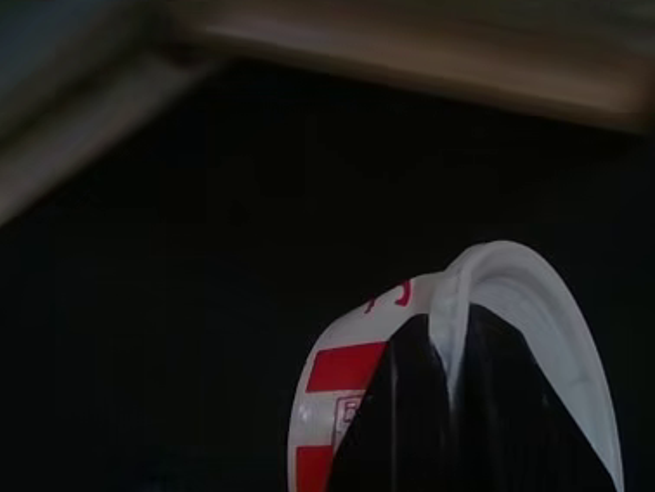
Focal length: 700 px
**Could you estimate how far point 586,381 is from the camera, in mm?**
Looks like 160 millimetres.

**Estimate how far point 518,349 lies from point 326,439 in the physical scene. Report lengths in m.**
About 0.047 metres.

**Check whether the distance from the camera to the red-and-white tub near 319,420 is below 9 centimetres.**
No

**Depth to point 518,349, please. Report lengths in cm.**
Estimated at 9.2 centimetres.

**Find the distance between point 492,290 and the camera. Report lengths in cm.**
Close to 13.7 centimetres.

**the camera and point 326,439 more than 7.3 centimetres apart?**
Yes

